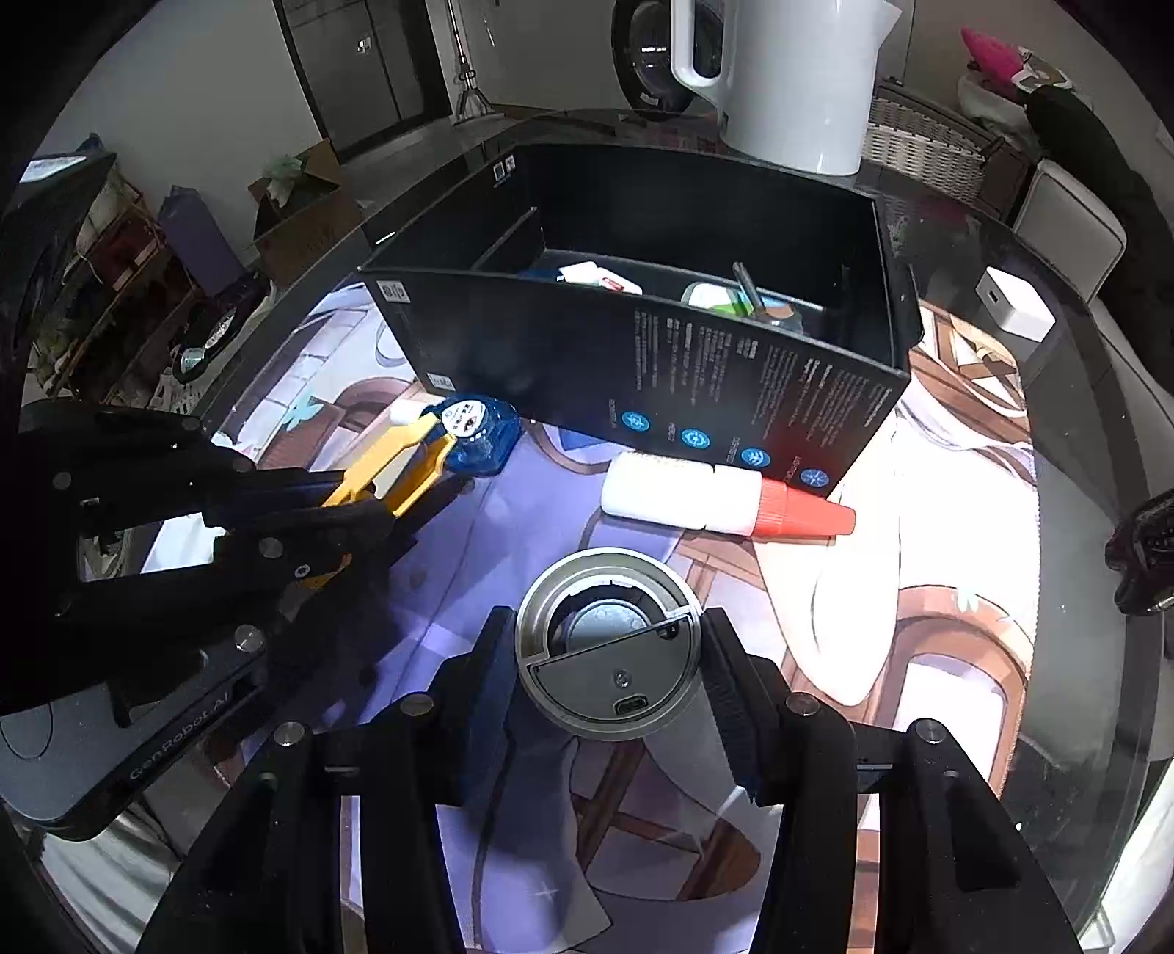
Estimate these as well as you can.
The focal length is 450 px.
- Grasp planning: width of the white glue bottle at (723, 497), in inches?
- Looks like 0.8 inches.
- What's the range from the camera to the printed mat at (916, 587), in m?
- 0.138 metres.
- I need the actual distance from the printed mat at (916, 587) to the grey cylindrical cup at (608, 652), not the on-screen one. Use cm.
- About 11.8 centimetres.
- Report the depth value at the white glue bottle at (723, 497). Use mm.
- Depth: 138 millimetres.
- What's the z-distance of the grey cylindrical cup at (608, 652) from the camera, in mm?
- The depth is 114 millimetres.
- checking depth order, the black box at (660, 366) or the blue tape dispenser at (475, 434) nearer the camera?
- Should be the black box.
